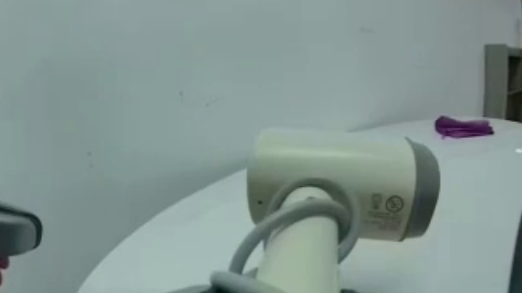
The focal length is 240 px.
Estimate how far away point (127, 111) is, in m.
0.487
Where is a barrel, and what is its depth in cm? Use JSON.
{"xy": [346, 183], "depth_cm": 12.1}
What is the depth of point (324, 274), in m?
0.091
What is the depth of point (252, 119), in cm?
62.4
